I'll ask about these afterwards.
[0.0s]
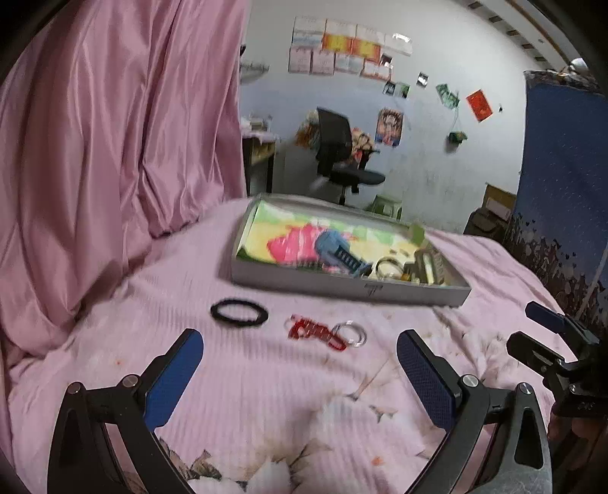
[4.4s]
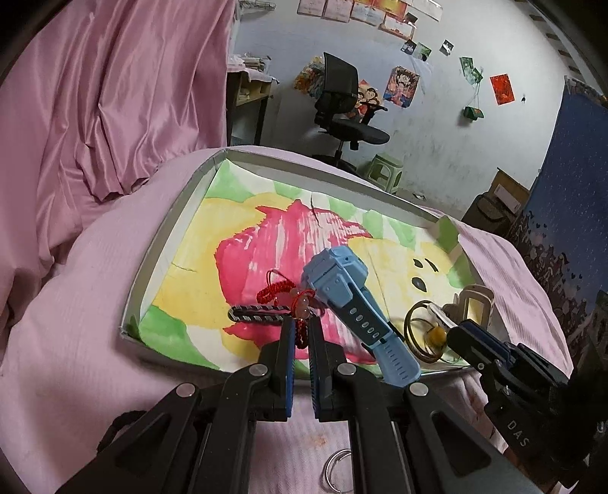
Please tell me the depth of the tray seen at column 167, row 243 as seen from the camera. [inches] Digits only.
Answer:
5.7
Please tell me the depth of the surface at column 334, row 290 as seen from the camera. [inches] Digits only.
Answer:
5.3
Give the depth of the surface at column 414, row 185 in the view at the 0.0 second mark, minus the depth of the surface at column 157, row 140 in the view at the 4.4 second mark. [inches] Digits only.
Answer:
60.9
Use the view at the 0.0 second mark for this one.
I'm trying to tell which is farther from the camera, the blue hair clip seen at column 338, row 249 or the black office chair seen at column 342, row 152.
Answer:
black office chair
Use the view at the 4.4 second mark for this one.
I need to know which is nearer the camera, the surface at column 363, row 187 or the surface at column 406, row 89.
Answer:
surface at column 363, row 187
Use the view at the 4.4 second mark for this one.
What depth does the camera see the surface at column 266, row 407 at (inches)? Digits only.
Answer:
2.5
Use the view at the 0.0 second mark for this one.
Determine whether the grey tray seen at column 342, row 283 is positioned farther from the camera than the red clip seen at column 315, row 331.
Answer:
Yes.
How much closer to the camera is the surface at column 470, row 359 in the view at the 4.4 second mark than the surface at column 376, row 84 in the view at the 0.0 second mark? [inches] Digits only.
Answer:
56.5
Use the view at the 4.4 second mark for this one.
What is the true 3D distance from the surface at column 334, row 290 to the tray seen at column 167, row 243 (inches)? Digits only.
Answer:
4.6
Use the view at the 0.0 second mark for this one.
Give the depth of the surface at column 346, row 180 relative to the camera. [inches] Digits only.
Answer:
63.2
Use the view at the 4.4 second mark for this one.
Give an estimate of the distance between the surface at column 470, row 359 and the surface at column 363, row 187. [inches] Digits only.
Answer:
10.0
